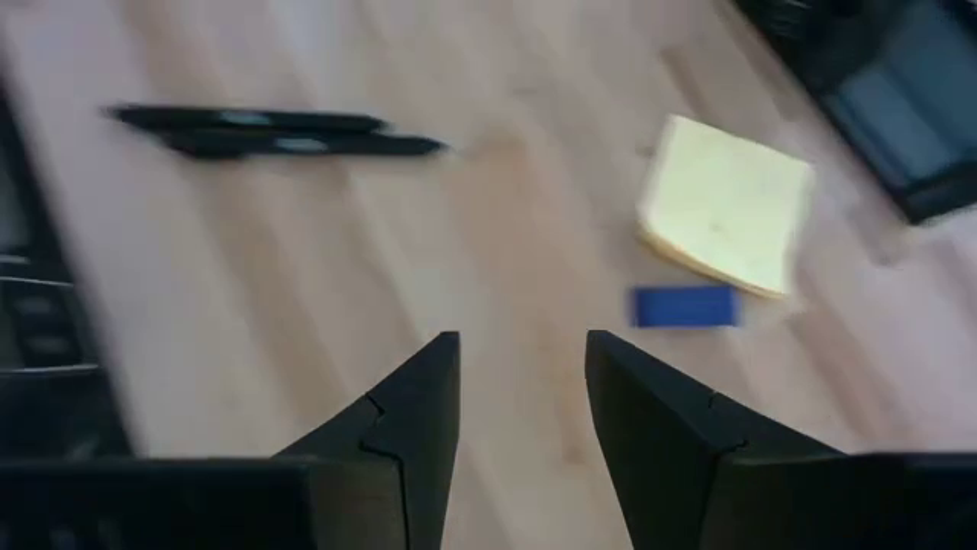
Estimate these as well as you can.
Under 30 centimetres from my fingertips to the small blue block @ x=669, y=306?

yes

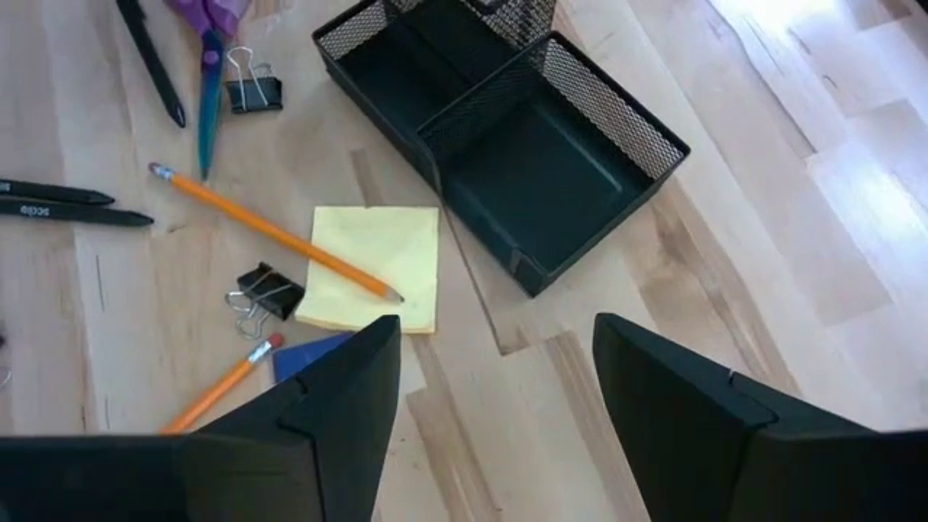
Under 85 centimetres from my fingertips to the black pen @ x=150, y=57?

yes

